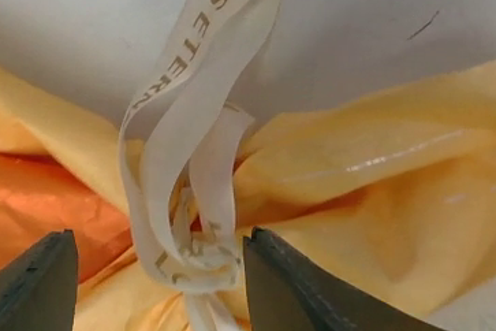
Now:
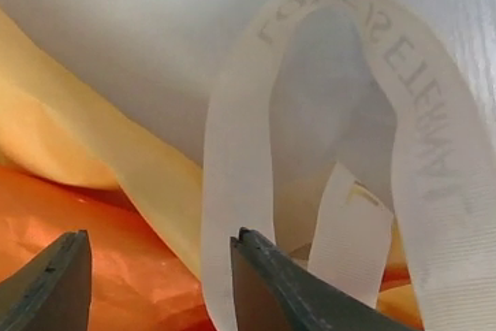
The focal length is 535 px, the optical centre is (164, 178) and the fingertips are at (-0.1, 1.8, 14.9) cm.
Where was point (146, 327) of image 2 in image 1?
[84, 257]
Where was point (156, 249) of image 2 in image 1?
[79, 190]
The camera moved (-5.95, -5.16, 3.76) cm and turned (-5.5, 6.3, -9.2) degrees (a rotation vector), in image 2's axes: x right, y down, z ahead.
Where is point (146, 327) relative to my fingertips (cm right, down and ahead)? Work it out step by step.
Same point in image 1: (84, 257)
Lens distortion: small
Corrected for the turn = (84, 257) rotated by (5.5, -6.3, 9.2) degrees = (16, 188)
Parallax in y = 188 - 327 = -139 px
Pixels from centre = 188 - 178 = 10 px
Depth = (focal length × move down - pixels from centre × move ahead) / parallax = (535 × (-5.16) - 10 × 3.76) / (-139) = (-2760.6 - 37.6) / (-139) = -2798.2 / (-139) = 20.1 cm
Right of the camera = (x - centre x) × depth / focal length = (146 - 164) × 20.1 / 535 = -0.7 cm
Down from the camera = (y - centre y) × depth / focal length = (327 - 178) × 20.1 / 535 = 5.6 cm
Offset = (right, down, depth) - fingertips = (-0.7, 5.6, 20.1) - (-0.1, 1.8, 14.9) = (-0.6, 3.8, 5.2) cm
Would closing now pinch that exact spot? no
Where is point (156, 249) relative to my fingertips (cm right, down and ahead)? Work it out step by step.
Same point in image 1: (79, 190)
Lens distortion: small
Corrected for the turn = (79, 190) rotated by (5.5, -6.3, 9.2) degrees = (20, 119)
Parallax in x = 20 - 156 = -136 px
Pixels from centre = 20 - 164 = -144 px
Depth = (focal length × move right - pixels from centre × move ahead) / parallax = (535 × (-5.95) - (-144) × 3.76) / (-136) = (-3183.25 - (-541.44)) / (-136) = -2641.81 / (-136) = 19.4 cm
Right of the camera = (x - centre x) × depth / focal length = (156 - 164) × 19.4 / 535 = -0.3 cm
Down from the camera = (y - centre y) × depth / focal length = (249 - 178) × 19.4 / 535 = 2.6 cm
Offset = (right, down, depth) - fingertips = (-0.3, 2.6, 19.4) - (-0.1, 1.8, 14.9) = (-0.2, 0.8, 4.5) cm
Would closing now pinch that exact spot? no
